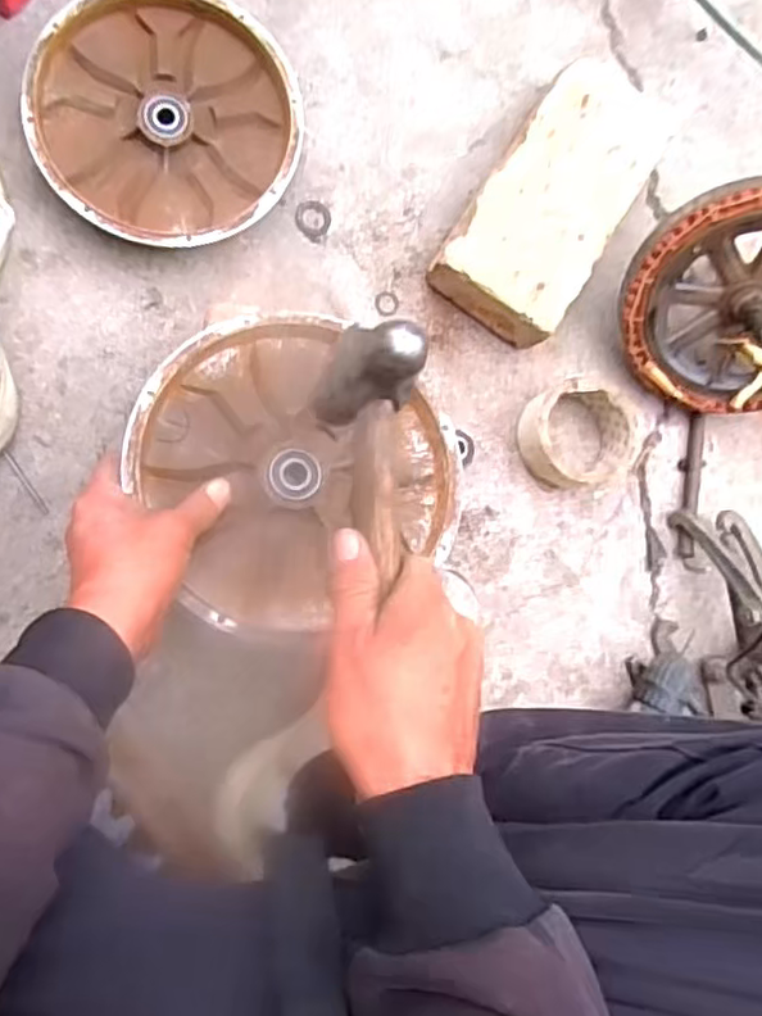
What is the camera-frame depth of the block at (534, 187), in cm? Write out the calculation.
Opposite edges: (633, 85), (475, 321)
Real span across the line of sight ~ 24.9 cm
Span in pixels = sqrt((633 - 475)**2 + (321 - 85)**2) = 284 px
Focal length ~ 810 px
Depth = focal length * real span / span in pixels = 810 * 24.9 / 284 = 71.0 cm
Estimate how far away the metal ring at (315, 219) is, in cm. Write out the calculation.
Opposite edges: (312, 199), (312, 242)
Real span across the line of sight ~ 3.7 cm
Span in pixels = 242 - 199 = 43 px
Depth = focal length * real span / span in pixels = 810 * 3.7 / 43 = 69.7 cm
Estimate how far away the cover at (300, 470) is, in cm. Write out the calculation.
Opposite edges: (119, 465), (461, 465)
Real span across the line of sight ~ 22.2 cm
Span in pixels = 461 - 119 = 342 px
Depth = focal length * real span / span in pixels = 810 * 22.2 / 342 = 52.6 cm
